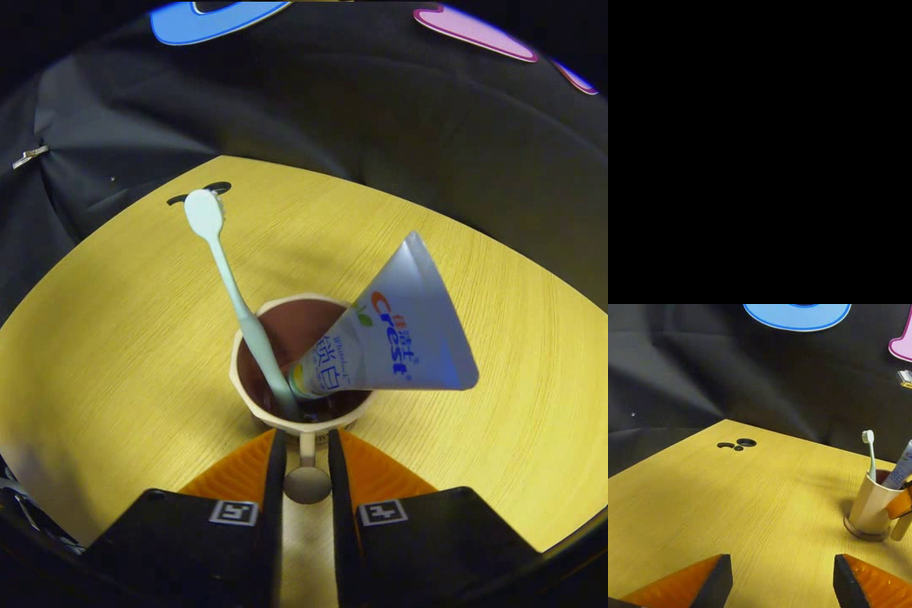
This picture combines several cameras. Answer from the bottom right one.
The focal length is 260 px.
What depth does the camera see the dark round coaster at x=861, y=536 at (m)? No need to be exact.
0.37 metres
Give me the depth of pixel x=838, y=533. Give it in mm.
378 millimetres
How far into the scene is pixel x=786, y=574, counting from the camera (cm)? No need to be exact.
29 centimetres
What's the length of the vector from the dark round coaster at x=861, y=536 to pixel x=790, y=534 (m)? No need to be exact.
0.12 metres
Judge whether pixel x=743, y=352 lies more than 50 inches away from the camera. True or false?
false
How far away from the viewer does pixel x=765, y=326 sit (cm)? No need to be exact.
58 centimetres
